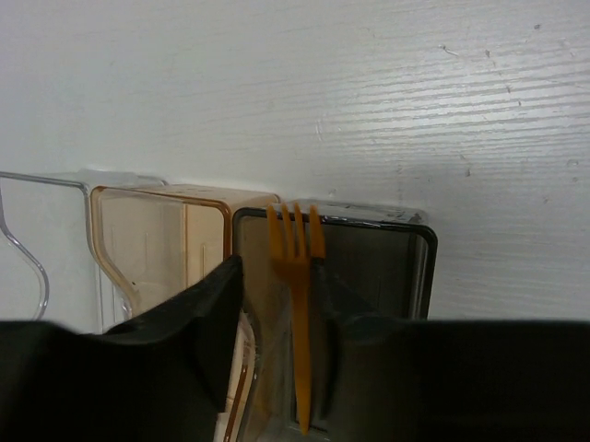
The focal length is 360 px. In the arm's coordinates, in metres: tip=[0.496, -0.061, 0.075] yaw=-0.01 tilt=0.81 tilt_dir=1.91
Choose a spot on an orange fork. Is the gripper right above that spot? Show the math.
Orange fork: at (289, 253)
Spot straight below the gripper: (275, 265)
Error right in the image ≈ 0.007 m
Error up in the image ≈ 0.006 m
Image right, in the arm's axes = (cos(yaw), sin(yaw)) = (cos(-0.01), sin(-0.01)) = (1.000, -0.010)
Image up, in the arm's axes = (-sin(yaw), cos(yaw)) = (0.010, 1.000)
Move = error right * image right + error up * image up = 0.007 * (1.000, -0.010) + 0.006 * (0.010, 1.000) = (0.007, 0.006) m
Goal = tip + move = (0.496, -0.061) + (0.007, 0.006) = (0.503, -0.055) m
Length of the move = sqrt(0.007^2 + 0.006^2) = 0.009 m
Lined up (within 0.02 m)? 0.009 < 0.02, so yes
